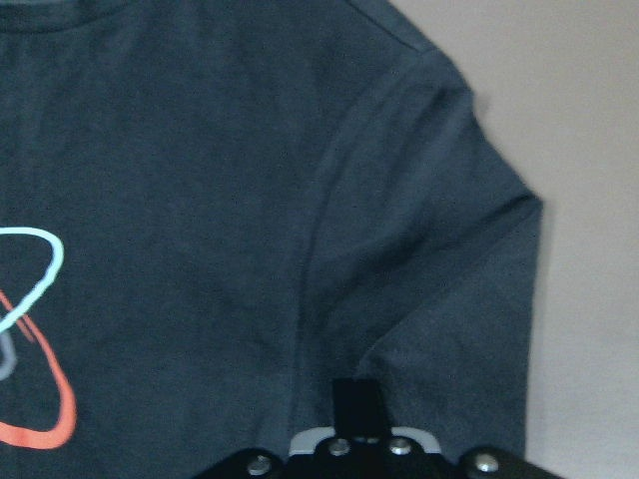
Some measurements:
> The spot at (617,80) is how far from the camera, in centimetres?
21.4
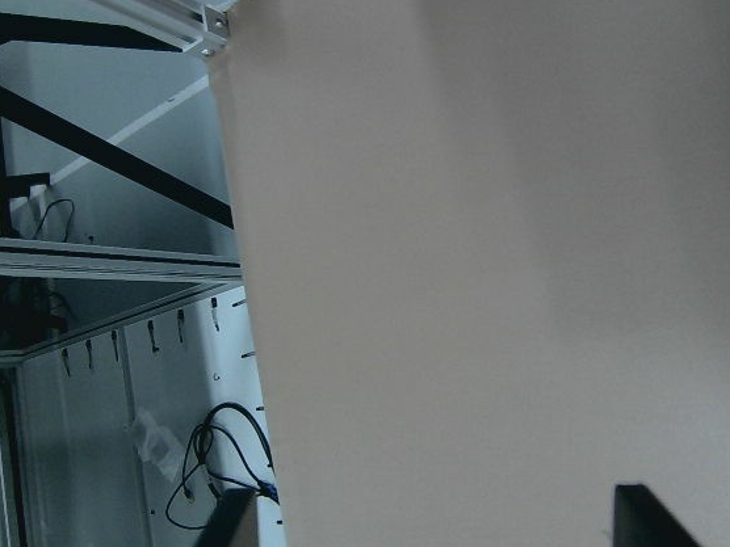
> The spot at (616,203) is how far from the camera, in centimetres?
36.9
